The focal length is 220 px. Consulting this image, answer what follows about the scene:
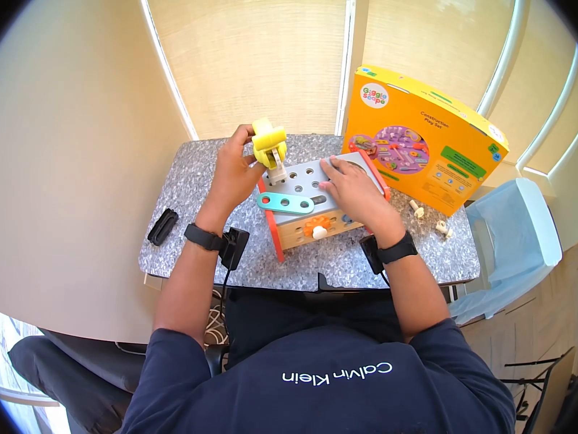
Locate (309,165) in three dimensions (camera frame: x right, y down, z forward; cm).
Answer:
(4.1, -10.4, 44.0)

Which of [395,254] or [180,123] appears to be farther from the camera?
[180,123]

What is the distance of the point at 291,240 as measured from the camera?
430 millimetres

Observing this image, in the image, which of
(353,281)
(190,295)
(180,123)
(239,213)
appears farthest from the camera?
(180,123)

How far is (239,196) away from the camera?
32.5cm

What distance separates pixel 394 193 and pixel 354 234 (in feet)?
0.603

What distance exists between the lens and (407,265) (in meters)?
0.302

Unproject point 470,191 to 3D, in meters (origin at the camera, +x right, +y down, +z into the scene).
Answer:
(0.466, -0.068, 0.426)

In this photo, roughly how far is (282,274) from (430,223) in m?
0.430

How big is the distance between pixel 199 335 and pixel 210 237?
0.568 feet

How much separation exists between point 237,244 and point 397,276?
26.4 centimetres

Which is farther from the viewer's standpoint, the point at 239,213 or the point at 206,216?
the point at 239,213

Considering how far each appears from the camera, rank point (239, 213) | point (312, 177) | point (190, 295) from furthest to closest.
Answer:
point (239, 213)
point (312, 177)
point (190, 295)

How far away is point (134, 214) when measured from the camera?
2.424 ft

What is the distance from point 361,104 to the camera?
43.7 centimetres

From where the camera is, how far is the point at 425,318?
0.912 ft

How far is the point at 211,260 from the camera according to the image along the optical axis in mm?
324

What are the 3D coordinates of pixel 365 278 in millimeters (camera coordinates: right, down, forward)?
(177, 140, 475)

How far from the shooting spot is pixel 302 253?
50.9 centimetres

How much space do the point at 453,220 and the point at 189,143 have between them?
2.981 feet

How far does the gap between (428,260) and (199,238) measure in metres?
0.532

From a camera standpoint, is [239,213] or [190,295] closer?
[190,295]

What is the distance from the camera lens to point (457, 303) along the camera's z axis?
0.848m
